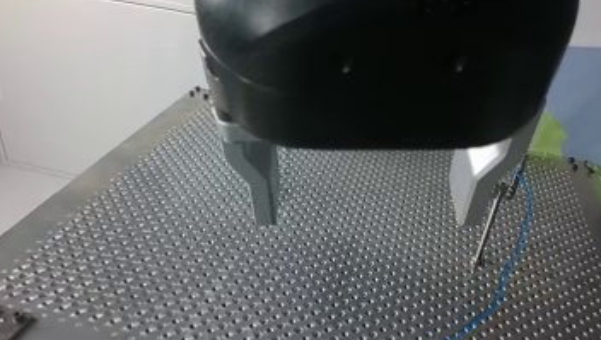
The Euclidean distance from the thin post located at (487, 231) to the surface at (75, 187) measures 57.9 centimetres.
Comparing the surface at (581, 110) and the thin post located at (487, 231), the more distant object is the surface at (581, 110).
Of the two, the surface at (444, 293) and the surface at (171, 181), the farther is the surface at (171, 181).
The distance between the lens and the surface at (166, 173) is 82.1 centimetres.
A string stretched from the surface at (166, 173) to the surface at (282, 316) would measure 34.6 centimetres.
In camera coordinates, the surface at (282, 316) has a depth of 57.8 centimetres.
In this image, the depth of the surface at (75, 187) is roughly 76.7 centimetres.
